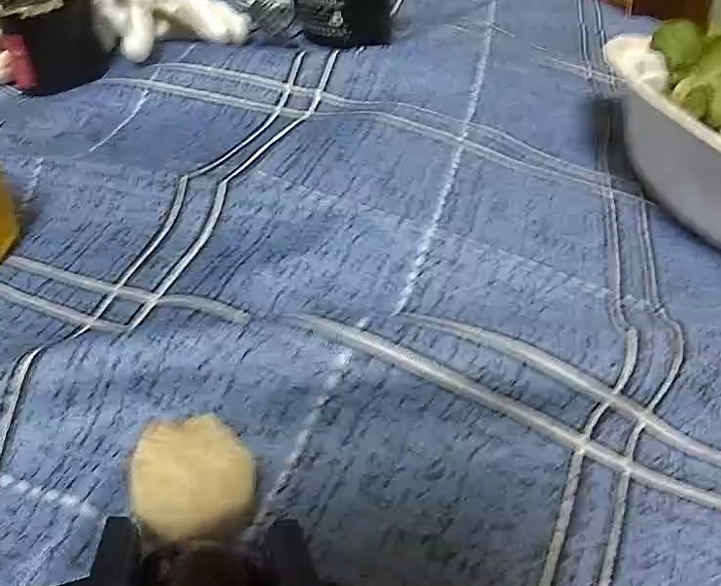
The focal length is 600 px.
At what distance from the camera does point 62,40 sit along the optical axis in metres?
0.283

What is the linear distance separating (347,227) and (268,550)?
4.87 inches

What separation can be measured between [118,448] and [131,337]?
0.028 m

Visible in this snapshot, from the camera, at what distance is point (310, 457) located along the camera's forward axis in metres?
0.141

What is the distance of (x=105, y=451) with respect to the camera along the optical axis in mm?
131

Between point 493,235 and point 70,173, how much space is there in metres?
0.170

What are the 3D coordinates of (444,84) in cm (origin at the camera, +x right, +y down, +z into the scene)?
(4.9, -11.0, 30.2)

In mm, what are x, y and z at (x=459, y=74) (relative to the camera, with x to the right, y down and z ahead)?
(60, -120, 313)

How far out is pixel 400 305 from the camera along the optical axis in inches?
7.02

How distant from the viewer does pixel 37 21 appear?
10.65 inches

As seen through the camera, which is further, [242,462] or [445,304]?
[445,304]

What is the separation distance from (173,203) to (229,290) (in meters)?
0.055

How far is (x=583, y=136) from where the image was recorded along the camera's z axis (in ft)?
0.913

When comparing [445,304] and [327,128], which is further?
[327,128]

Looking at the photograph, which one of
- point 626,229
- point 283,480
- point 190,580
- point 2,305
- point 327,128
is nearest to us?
point 190,580

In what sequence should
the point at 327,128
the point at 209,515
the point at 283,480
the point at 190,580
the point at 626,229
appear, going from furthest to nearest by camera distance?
the point at 327,128, the point at 626,229, the point at 283,480, the point at 209,515, the point at 190,580

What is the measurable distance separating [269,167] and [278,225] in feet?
0.128

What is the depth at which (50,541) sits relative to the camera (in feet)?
0.375

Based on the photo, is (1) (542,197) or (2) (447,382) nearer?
(2) (447,382)

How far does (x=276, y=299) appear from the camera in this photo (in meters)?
0.176

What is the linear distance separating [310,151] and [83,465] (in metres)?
0.158

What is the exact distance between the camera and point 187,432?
0.126 meters

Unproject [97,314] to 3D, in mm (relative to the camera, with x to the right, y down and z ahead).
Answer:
(-82, 6, 174)
